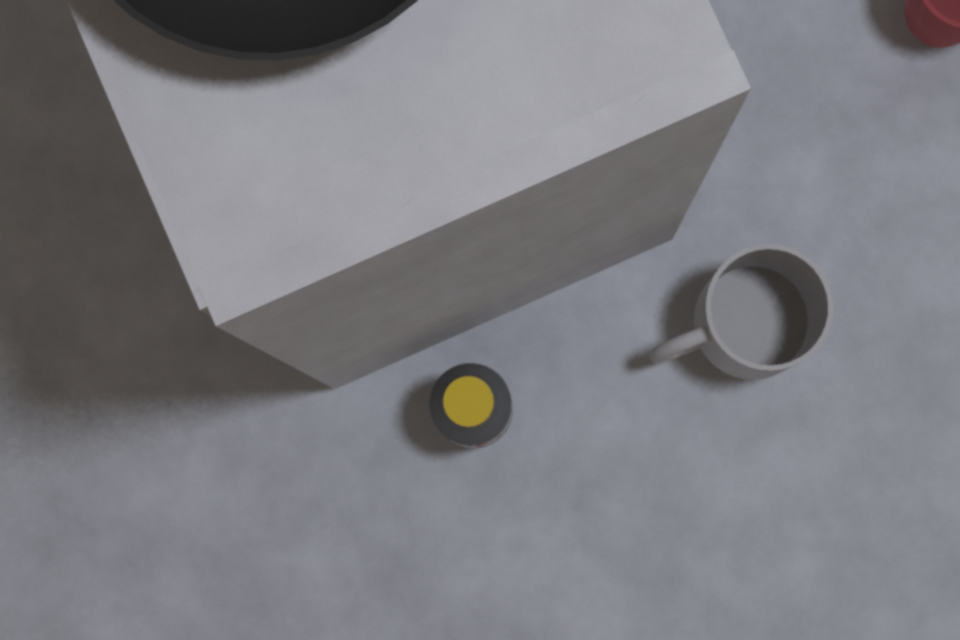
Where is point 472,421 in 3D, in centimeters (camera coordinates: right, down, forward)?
(-0.4, 6.1, 121.8)

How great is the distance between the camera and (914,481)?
4.332 ft

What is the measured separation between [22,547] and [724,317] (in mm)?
484

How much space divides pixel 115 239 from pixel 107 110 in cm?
8.7

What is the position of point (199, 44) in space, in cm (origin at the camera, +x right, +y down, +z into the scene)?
(-11.1, -10.9, 80.3)

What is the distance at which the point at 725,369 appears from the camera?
1.311 metres

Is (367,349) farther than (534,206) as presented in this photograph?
Yes

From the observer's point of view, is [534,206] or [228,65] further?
[534,206]

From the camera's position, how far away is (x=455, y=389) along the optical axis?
4.002 ft

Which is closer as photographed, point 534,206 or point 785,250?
point 534,206

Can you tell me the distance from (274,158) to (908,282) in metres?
0.609

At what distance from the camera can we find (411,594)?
1.323 meters

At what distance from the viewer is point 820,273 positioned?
123.5 centimetres

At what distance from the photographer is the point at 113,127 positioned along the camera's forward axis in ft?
4.448

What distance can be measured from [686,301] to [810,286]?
9.1 centimetres

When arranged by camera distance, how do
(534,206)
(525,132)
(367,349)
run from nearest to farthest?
(525,132) → (534,206) → (367,349)

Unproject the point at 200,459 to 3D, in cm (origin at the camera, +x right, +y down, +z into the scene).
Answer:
(-18.4, 9.2, 133.5)

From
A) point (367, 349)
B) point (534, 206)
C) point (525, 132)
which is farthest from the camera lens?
point (367, 349)

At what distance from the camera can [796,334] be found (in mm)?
1327

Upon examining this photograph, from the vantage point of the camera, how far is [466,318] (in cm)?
125.8

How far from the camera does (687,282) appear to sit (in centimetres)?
133.6

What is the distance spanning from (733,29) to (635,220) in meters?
0.268

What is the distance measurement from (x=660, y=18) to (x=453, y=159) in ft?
0.343
